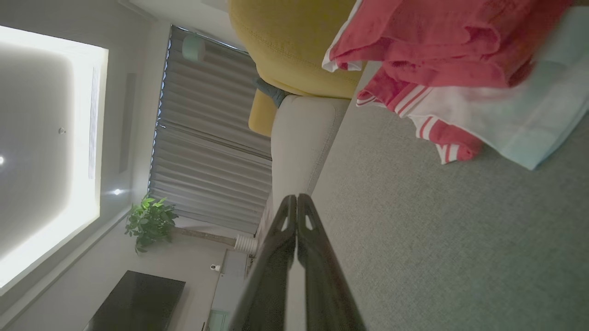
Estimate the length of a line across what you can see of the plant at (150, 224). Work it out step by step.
Real span ≈ 72.4 cm
Endpoints: (143, 252), (156, 202)
Span in the image = sqrt((156 - 143)^2 + (252 - 202)^2) = 52 px
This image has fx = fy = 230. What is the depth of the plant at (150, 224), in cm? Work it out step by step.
Depth = focal length * real span / span in the image = 230 * 72.4 / 52 = 320.2 cm
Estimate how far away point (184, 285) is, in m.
2.798
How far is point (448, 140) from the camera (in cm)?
15.0
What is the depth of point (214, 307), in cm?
242.2
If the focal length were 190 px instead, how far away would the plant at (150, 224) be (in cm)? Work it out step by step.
Depth = focal length * real span / span in the image = 190 * 72.4 / 52 = 264.5 cm
